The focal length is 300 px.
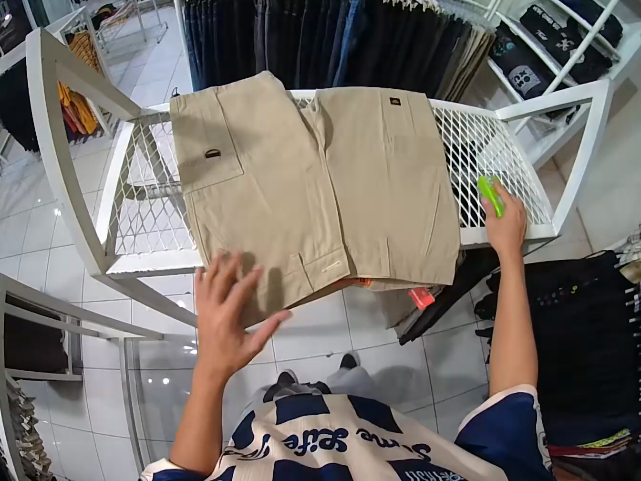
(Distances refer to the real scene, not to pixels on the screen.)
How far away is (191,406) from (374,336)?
1245 millimetres

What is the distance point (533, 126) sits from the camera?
1.338 m

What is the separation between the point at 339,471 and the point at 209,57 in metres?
1.407

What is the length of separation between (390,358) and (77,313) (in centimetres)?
181.6

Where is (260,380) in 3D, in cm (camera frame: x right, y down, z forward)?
(-30.4, 69.1, 131.9)

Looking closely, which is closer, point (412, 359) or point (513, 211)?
point (513, 211)

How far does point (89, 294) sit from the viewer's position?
1.367 meters

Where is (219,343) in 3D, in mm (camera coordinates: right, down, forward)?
(-131, 132, 348)

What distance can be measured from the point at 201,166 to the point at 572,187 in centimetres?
77.4

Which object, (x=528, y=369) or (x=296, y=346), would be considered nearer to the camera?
(x=528, y=369)

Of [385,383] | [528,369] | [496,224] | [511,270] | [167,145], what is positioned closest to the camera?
[528,369]

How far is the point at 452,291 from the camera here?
2.420 feet

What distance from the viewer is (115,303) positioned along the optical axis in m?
1.340

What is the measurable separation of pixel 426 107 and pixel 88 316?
1863 mm

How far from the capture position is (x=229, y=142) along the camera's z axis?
0.506 meters

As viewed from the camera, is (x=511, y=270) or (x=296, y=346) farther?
(x=296, y=346)

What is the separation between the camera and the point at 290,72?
1202 mm

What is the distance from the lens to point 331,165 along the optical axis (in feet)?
1.654

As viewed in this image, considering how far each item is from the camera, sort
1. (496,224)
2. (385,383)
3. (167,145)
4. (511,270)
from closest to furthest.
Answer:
(511,270)
(496,224)
(167,145)
(385,383)

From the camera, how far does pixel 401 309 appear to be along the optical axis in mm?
929

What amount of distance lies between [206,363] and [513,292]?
472 mm

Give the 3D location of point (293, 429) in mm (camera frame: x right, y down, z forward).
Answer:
(-38, 251, 333)

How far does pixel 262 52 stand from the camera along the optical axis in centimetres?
109.1
